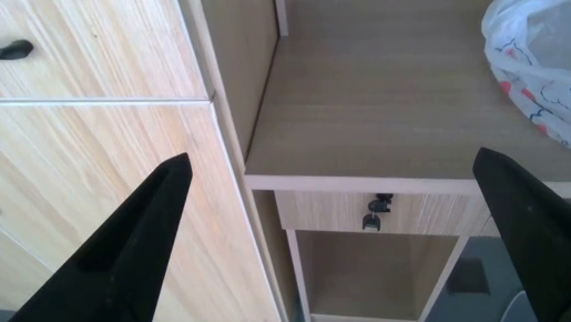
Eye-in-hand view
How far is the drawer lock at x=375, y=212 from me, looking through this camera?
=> It's about 47.4 cm away.
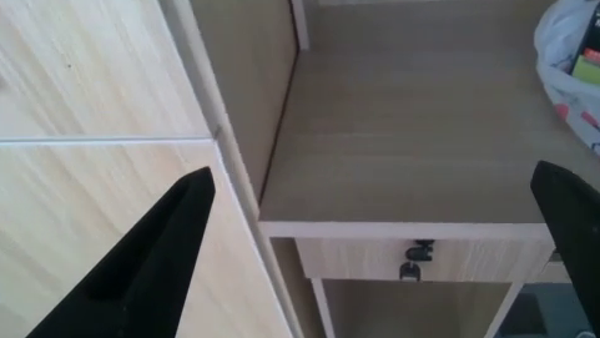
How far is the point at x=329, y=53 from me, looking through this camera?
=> It's about 63.7 cm away.
